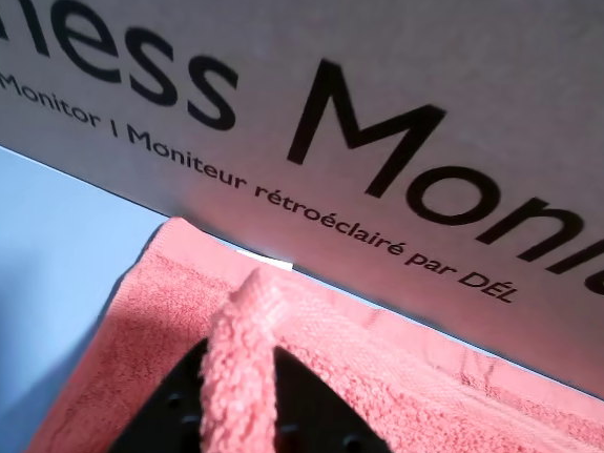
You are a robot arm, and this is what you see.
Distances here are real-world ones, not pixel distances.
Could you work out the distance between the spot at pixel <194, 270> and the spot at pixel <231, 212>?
32 millimetres

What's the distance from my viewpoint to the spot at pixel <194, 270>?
162 millimetres

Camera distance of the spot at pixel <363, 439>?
76 millimetres

